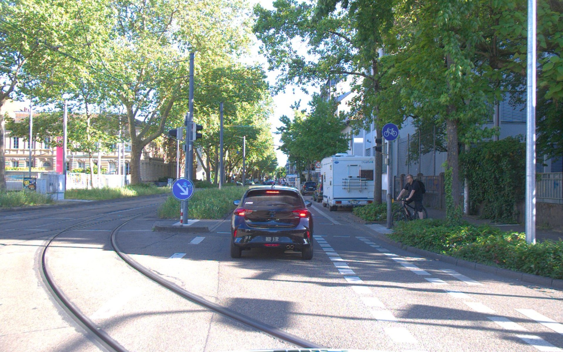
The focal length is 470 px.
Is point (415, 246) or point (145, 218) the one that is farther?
point (145, 218)

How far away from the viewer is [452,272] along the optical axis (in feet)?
28.9

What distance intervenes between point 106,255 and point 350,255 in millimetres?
5189

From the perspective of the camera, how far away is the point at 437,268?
29.9 ft

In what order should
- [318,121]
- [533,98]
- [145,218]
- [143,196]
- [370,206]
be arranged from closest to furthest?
[533,98]
[145,218]
[370,206]
[143,196]
[318,121]

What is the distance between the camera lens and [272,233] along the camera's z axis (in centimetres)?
880

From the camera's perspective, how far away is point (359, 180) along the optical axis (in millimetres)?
24024

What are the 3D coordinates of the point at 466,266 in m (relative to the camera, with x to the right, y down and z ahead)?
(3.60, 1.76, 9.43)

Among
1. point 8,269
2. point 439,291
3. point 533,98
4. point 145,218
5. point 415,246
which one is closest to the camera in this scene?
point 439,291

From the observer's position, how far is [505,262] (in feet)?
29.7

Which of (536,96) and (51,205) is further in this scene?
(51,205)

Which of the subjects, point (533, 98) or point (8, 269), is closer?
point (8, 269)

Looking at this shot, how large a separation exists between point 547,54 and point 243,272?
1033 cm

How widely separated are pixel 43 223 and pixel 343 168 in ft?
45.7

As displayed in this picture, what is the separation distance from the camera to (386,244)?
12.9 m

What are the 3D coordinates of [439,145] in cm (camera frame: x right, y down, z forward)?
(1009, -173, 3122)

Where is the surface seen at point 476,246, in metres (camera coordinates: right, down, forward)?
(3.93, 1.45, 9.79)

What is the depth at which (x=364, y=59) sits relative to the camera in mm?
12334

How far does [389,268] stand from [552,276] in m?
2.73

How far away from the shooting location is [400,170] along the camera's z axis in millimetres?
35086

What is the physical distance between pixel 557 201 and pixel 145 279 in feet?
42.9

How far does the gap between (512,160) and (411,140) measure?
1510 cm

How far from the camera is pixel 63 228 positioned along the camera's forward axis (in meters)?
15.2
